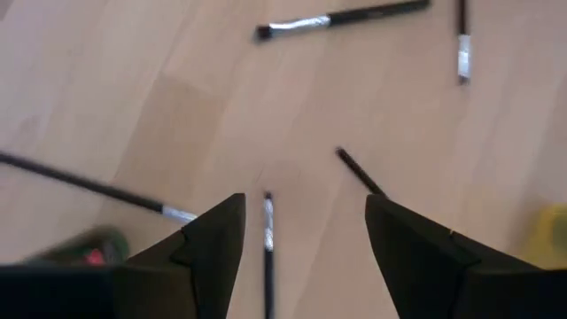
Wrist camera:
Is the thin brush seen at (267, 239) nearer the camera than the spot at (212, 293) is? Reply YES or NO.
Answer: NO
Checking: how far is the spot at (223, 245) from my camera right now?
Answer: 3.0 in
how far away is the spot at (349, 93) from the camera in this shot
Answer: 8.0 in
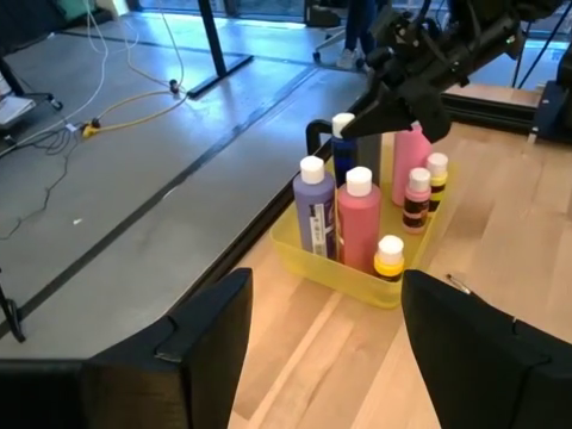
Is the spot at (452, 335) nearer the camera than the pink bottle seen at (358, 221) is? Reply YES or NO.
Answer: YES
Checking: how far is the lavender white-capped bottle seen at (314, 212) from my camera right now?
Answer: 18.1 in
how far away is the spot at (273, 43) from the camera in this shot
Answer: 137.7 in
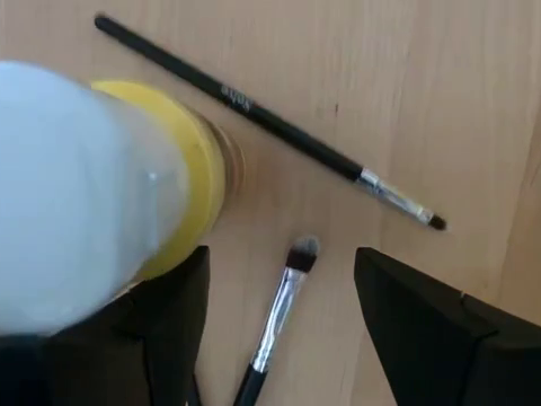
Is the yellow white-capped paint bottle seen at (180, 169) nearer the camera than the pale-tipped paintbrush seen at (282, 305) is? Reply YES or NO.
Answer: YES
Checking: how far is the spot at (144, 37) from my camera right now?
Answer: 4.9 in
how far away is the spot at (127, 53) from the camera in this shot
Answer: 4.9 in
